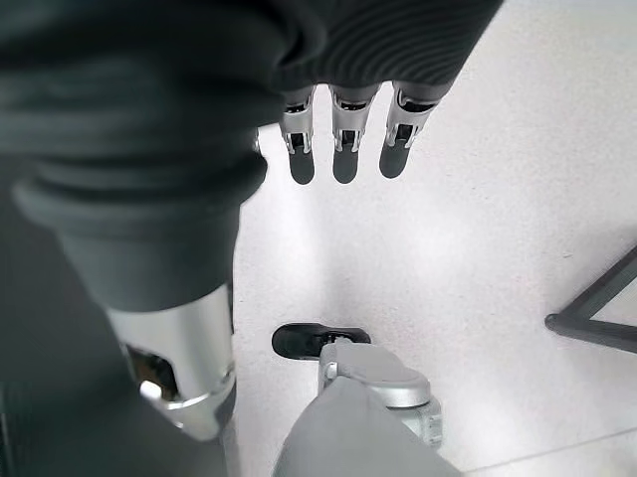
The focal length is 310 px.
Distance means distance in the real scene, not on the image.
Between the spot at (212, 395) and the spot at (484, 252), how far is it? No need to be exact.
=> 61 centimeters.
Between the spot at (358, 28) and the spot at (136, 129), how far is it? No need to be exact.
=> 5 centimeters.
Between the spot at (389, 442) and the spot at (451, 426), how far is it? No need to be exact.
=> 49 centimeters.
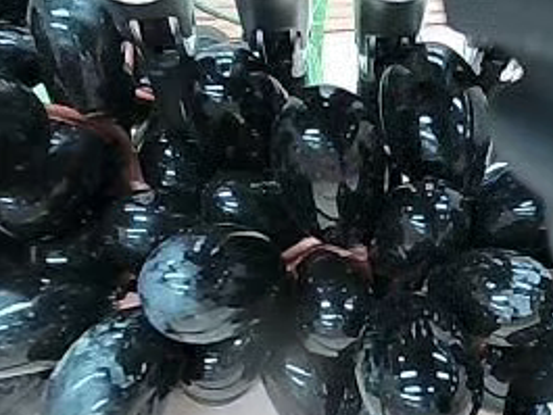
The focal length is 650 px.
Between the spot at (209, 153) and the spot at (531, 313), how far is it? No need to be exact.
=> 7 centimeters.
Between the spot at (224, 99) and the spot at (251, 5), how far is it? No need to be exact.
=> 2 centimeters.
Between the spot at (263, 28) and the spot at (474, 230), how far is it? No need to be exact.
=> 6 centimeters.
